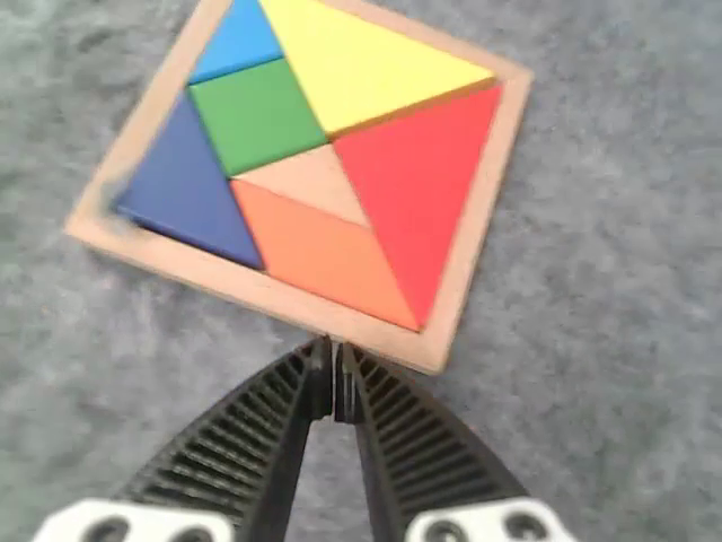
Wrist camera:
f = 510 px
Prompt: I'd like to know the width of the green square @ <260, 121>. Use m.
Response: 0.035m

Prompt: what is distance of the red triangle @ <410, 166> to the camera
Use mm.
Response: 175mm

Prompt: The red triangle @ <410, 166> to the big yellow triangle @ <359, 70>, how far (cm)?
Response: 4.1cm

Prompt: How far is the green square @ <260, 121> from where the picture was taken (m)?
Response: 0.175m

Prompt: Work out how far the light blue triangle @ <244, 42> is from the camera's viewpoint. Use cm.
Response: 18.4cm

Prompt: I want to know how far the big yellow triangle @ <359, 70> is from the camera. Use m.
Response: 0.185m

